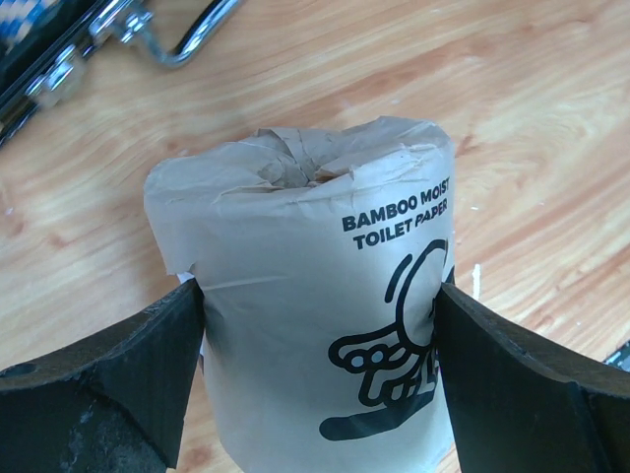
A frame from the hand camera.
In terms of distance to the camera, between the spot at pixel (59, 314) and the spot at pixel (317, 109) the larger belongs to the spot at pixel (317, 109).
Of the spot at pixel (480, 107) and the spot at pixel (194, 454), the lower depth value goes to the spot at pixel (194, 454).
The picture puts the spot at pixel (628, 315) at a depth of 0.34 meters.
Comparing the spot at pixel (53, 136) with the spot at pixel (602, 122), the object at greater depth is the spot at pixel (602, 122).
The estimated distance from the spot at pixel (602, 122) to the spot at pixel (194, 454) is 0.38 meters.
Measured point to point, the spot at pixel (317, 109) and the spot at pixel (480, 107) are 0.12 meters apart.
